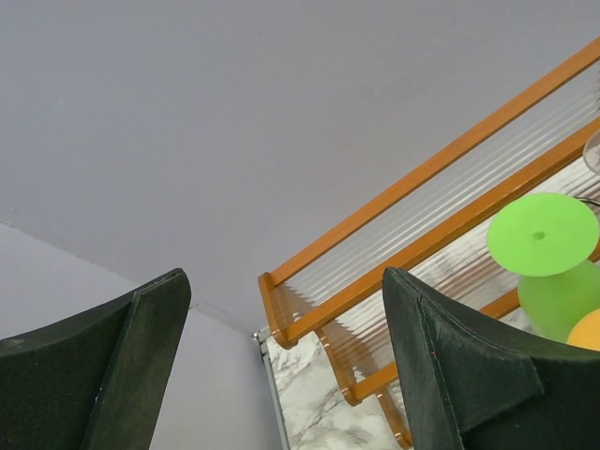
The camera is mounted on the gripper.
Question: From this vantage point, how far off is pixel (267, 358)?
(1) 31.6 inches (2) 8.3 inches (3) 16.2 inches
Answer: (1) 31.6 inches

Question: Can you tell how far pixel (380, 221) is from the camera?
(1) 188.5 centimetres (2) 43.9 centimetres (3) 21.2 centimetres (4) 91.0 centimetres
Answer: (2) 43.9 centimetres

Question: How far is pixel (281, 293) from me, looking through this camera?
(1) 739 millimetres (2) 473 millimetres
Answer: (2) 473 millimetres

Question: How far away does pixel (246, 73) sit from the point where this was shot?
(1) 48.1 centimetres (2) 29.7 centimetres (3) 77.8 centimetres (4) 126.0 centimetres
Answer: (1) 48.1 centimetres

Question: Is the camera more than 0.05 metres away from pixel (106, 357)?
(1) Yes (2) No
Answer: (1) Yes

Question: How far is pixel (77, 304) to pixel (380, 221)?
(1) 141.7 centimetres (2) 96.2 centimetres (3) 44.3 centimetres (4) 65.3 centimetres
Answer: (3) 44.3 centimetres

